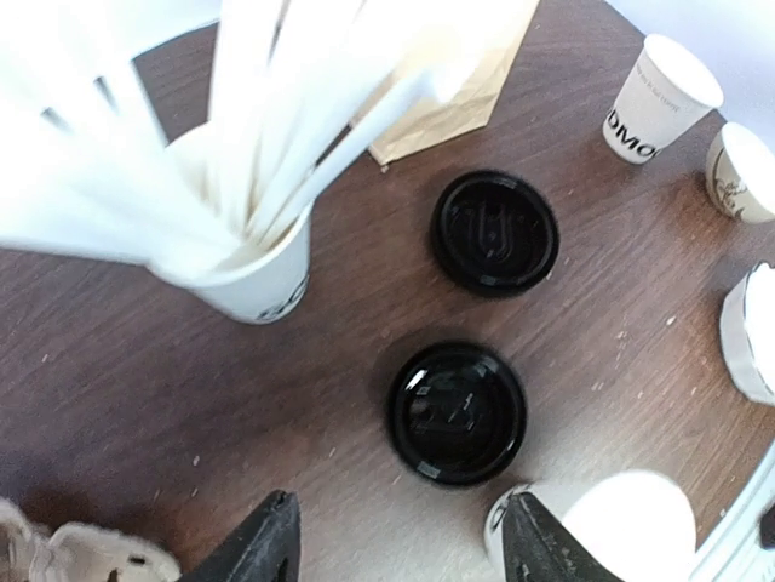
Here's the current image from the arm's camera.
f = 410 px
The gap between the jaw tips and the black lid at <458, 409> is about 15.9 cm.
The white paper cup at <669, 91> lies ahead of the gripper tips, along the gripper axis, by 24.2 cm.
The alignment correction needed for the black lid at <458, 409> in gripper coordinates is 3.5 cm right and 7.6 cm down.
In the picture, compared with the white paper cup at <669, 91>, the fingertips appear lower.
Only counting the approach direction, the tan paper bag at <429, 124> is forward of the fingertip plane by 25.2 cm.
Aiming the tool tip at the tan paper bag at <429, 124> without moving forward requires 1.9 cm right and 9.1 cm up.
